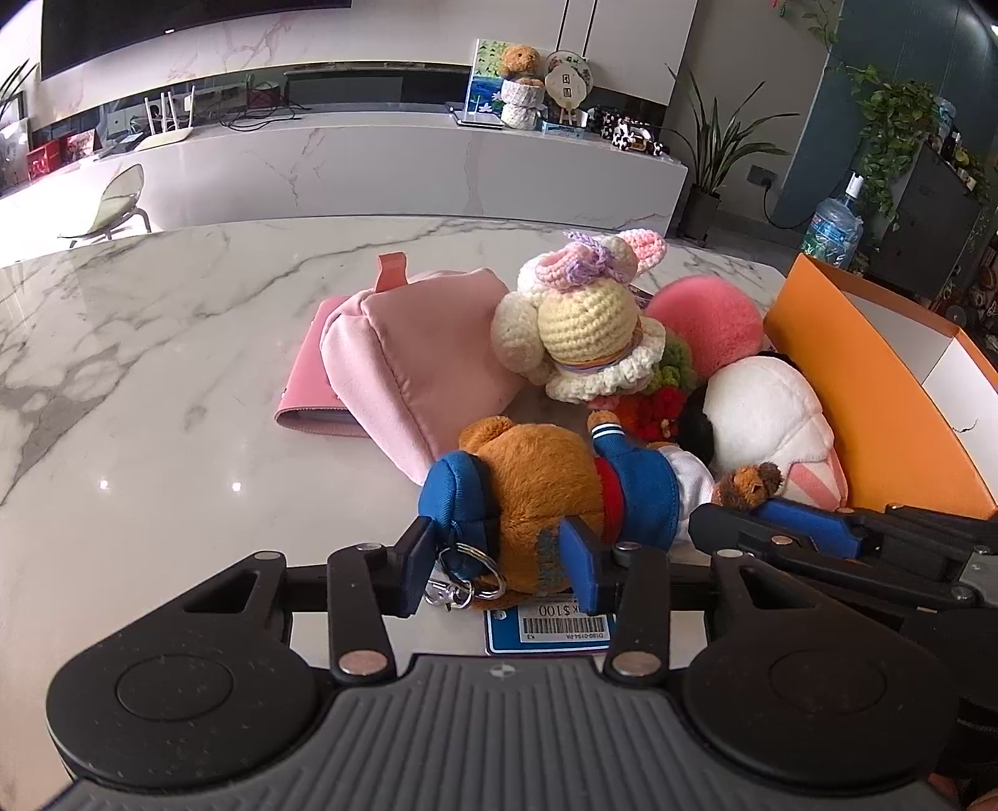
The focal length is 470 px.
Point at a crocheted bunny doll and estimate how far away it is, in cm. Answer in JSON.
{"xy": [573, 330], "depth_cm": 20.0}
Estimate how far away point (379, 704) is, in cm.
5.3
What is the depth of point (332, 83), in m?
1.188
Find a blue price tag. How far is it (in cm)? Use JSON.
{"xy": [542, 626], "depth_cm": 18.1}
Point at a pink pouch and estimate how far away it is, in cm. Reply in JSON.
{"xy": [410, 362], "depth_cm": 19.0}
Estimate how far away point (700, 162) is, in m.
1.463
